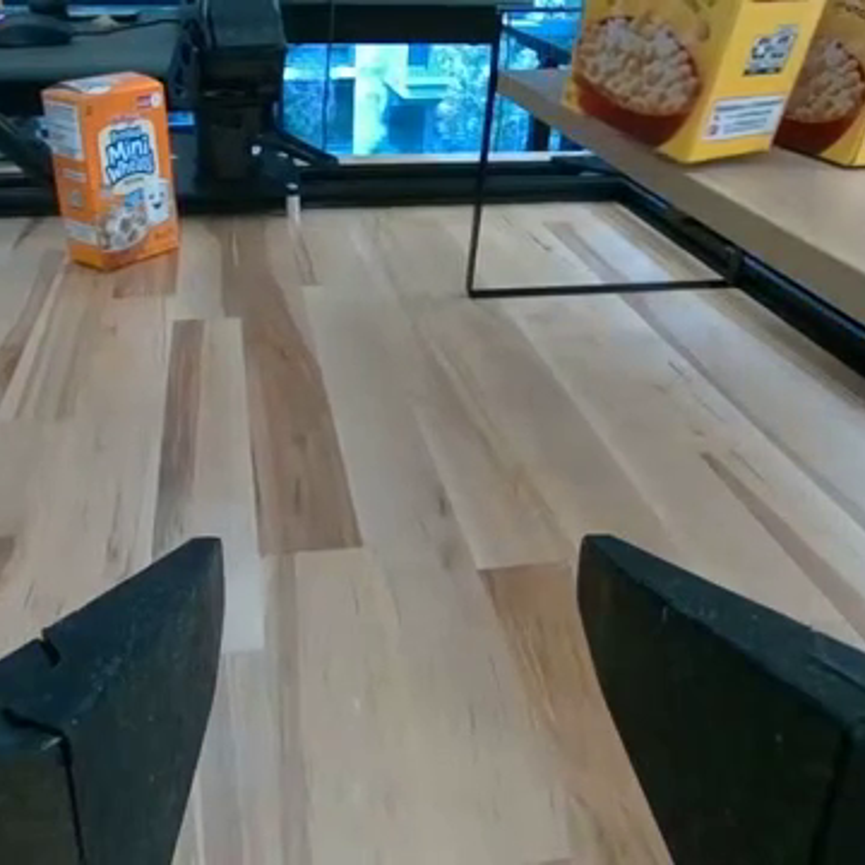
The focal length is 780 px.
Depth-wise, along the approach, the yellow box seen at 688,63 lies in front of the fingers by 20.3 centimetres.
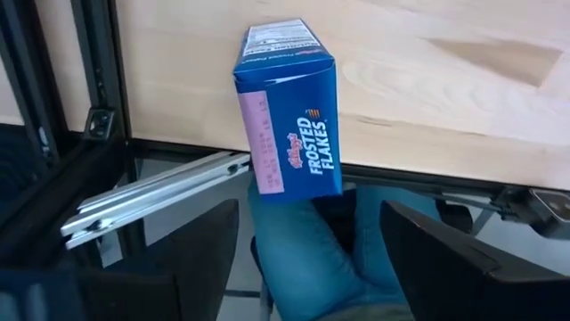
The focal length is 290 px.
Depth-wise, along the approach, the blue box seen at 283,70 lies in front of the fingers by 2.5 centimetres.
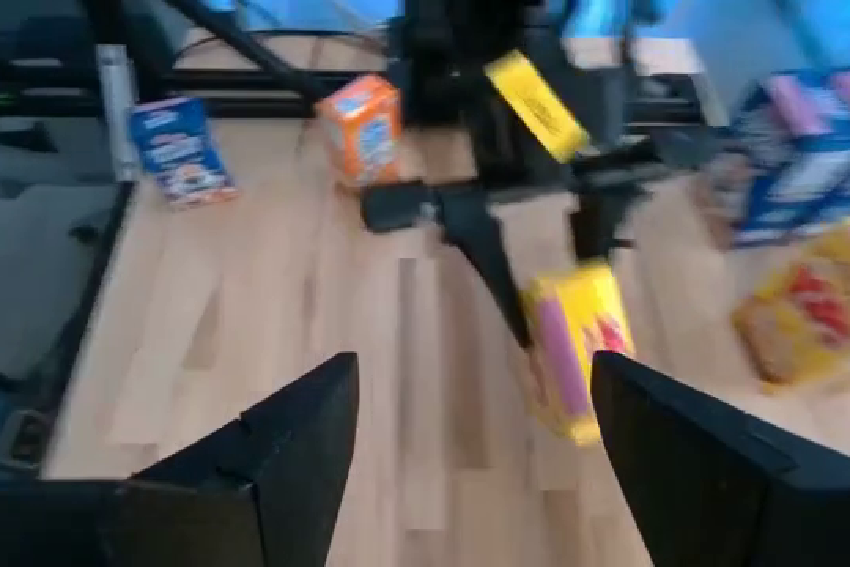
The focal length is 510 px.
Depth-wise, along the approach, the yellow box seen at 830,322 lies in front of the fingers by 18.1 centimetres.
